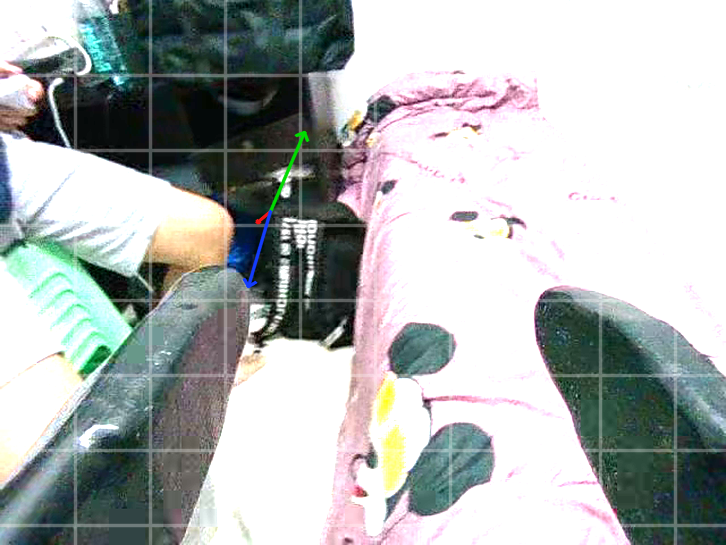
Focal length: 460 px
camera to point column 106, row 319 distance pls 820 mm
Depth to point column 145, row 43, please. 973 mm
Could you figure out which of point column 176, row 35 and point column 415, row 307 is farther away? point column 176, row 35
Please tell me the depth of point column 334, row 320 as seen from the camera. 1202 mm
